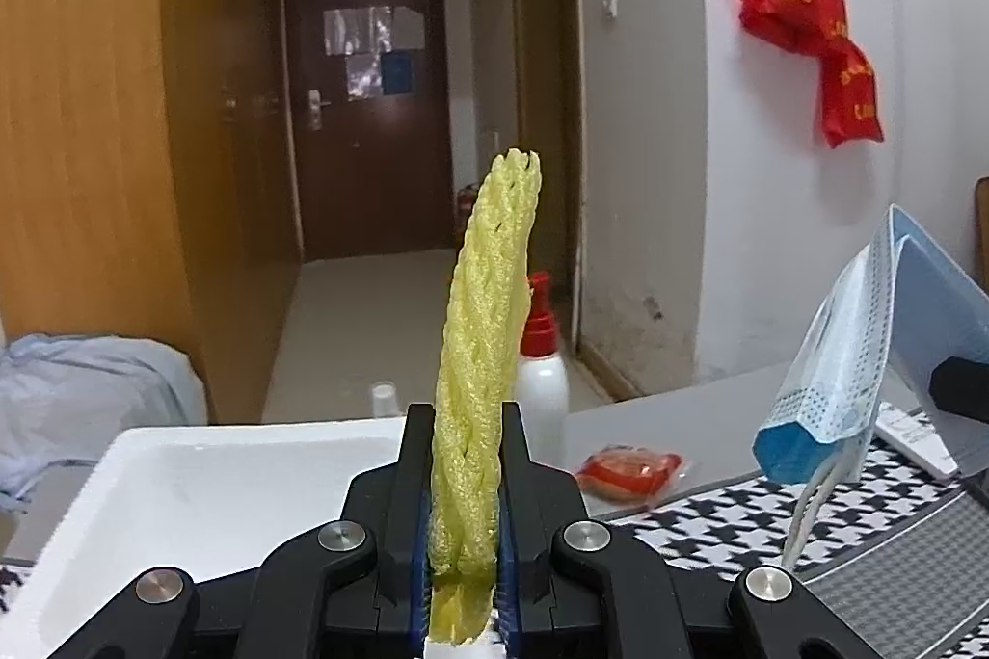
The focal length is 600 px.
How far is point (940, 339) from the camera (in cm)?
14.7
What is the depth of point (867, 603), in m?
0.287
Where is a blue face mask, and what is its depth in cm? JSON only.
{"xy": [902, 307], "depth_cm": 15.2}
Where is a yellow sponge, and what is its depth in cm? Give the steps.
Position in the image: (491, 298)
Endpoints: (437, 390), (507, 399)
Apparent size = sqrt((507 - 437)^2 + (399 - 390)^2) = 71 px
Physical size: about 1.3 cm
Depth = focal length * physical size / apparent size = 600 * 1.3 / 71 = 11.0 cm
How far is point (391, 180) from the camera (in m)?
3.840
